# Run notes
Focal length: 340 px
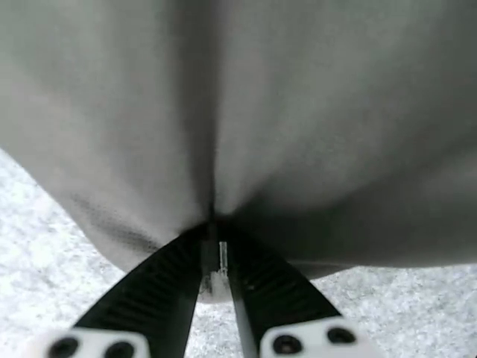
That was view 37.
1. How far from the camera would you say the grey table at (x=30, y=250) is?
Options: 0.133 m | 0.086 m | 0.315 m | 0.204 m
0.133 m
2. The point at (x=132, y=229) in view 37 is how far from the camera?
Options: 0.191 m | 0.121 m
0.121 m
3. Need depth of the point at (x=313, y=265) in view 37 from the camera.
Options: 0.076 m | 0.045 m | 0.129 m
0.129 m
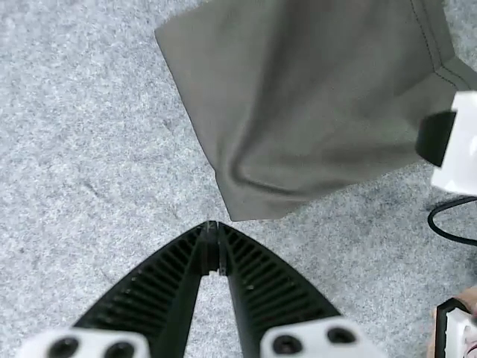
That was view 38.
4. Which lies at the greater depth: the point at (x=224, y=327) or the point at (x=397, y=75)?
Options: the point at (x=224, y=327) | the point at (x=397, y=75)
the point at (x=224, y=327)
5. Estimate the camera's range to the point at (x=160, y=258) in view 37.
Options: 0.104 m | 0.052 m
0.104 m
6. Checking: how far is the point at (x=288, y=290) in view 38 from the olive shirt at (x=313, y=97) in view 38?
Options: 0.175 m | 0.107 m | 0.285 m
0.175 m
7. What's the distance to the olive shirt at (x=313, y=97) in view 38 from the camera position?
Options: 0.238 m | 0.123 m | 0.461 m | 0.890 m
0.238 m
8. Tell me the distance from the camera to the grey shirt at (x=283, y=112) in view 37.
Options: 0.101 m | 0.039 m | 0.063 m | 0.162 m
0.101 m
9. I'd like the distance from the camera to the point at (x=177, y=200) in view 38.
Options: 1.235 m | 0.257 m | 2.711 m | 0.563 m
0.257 m
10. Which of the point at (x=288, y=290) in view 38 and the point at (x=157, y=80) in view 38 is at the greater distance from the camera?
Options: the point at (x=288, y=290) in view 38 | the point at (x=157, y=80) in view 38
the point at (x=157, y=80) in view 38
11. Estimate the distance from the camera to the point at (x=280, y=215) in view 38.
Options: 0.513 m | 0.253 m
0.253 m
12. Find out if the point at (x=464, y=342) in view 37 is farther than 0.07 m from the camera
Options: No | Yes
Yes
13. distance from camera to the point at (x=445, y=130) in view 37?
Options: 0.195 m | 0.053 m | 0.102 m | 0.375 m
0.102 m
